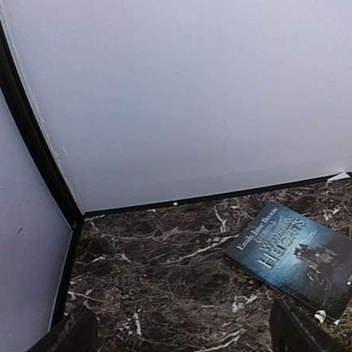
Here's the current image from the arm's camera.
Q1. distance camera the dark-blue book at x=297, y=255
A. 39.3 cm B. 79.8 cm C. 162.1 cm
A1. A

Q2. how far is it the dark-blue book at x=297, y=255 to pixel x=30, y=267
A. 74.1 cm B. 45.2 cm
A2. B

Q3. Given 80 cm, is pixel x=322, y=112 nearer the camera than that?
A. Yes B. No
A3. A

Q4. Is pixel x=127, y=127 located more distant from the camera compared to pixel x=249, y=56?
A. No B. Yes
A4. B

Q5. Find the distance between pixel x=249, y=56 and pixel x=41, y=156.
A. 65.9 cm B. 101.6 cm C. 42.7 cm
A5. C

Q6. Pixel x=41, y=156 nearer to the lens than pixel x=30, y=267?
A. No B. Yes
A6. A

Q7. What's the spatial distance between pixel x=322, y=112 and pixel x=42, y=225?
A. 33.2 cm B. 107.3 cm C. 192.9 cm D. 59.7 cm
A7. D

